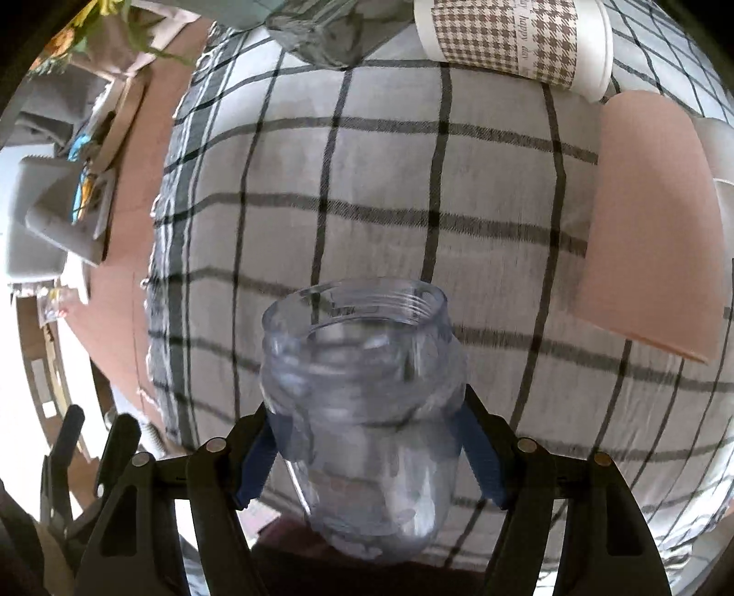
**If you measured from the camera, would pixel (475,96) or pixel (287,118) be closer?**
pixel (475,96)

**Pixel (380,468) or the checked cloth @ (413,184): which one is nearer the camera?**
pixel (380,468)

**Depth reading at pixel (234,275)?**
16.8 centimeters

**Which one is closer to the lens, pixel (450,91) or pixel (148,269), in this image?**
pixel (450,91)

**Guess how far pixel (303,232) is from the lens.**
14.9 centimeters

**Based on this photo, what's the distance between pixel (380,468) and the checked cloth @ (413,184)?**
12.4 centimeters

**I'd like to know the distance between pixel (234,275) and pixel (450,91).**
17.3 centimeters

